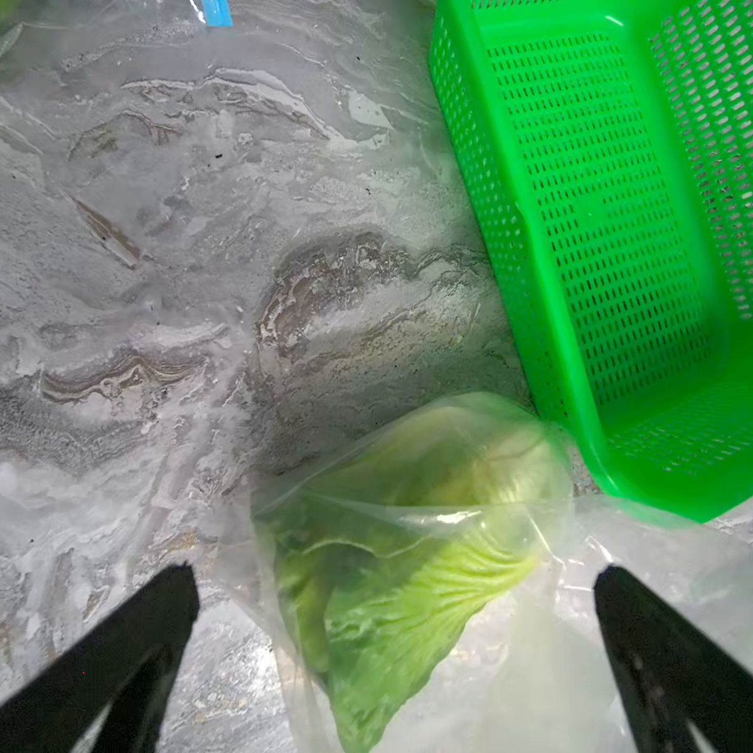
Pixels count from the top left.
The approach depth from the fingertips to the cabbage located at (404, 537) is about 0.079 m.
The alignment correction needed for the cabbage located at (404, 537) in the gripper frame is 0.003 m to the right and 0.073 m down.
